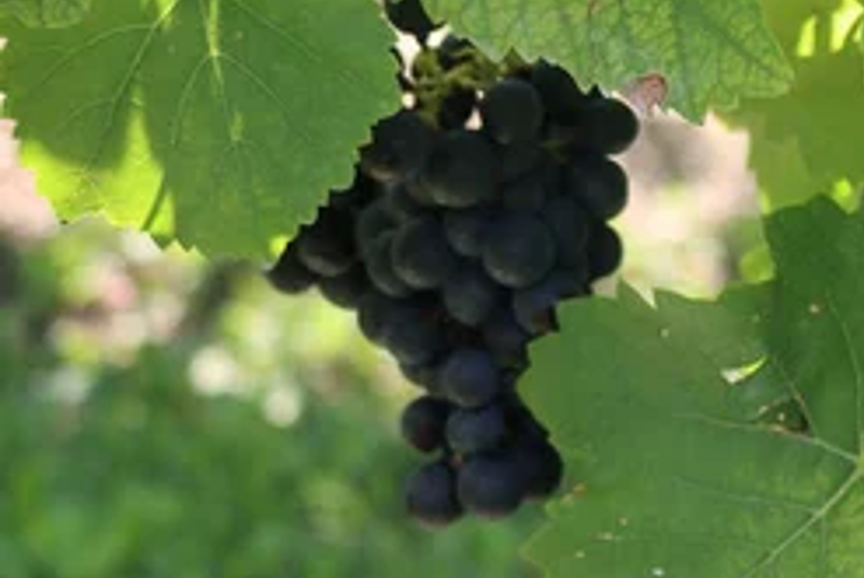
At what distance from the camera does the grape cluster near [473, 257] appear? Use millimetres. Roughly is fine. 874 mm.
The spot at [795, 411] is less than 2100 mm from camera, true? Yes.
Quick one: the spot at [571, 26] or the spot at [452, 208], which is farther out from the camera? The spot at [452, 208].
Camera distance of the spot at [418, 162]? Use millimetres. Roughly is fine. 863 mm.
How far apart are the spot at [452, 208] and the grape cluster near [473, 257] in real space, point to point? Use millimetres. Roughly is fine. 12 mm.
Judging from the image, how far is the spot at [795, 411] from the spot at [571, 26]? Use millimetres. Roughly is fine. 131 mm.
